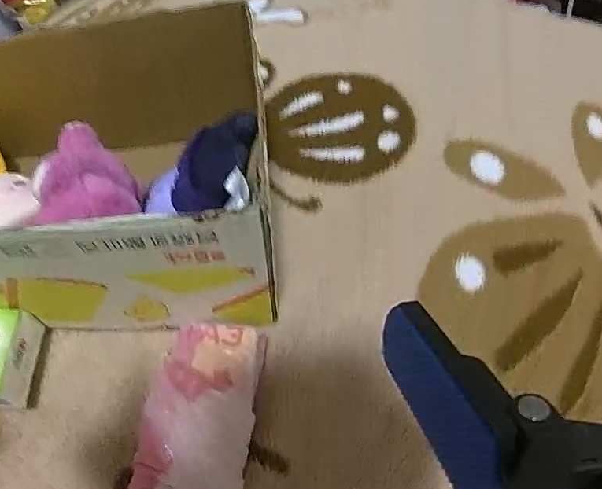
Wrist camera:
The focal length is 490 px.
which farther the cardboard box located at (x=60, y=274) or the carpet located at (x=501, y=134) - The carpet.
the carpet located at (x=501, y=134) / the spot at (x=44, y=43) distance - 31.7 centimeters.
depth gap the spot at (x=355, y=34) vs the spot at (x=44, y=43) - 16.8 centimeters.
depth gap the spot at (x=513, y=126) vs the pink tissue pack located at (x=194, y=440) - 14.3 centimeters.
distance from camera to the spot at (x=363, y=209) - 29.8 centimeters.
nearer to lens (the spot at (x=20, y=89) / the spot at (x=562, y=54)) - The spot at (x=20, y=89).
depth at the spot at (x=3, y=460) - 20.6 centimeters.
